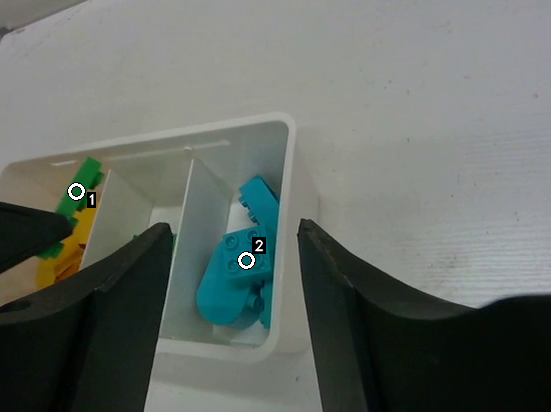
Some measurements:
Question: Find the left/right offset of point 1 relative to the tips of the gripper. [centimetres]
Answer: left: 9.3 cm

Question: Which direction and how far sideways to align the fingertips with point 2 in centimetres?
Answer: right: 0.5 cm

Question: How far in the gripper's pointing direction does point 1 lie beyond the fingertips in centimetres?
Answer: about 6.0 cm

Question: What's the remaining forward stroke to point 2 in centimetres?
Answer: about 4.0 cm

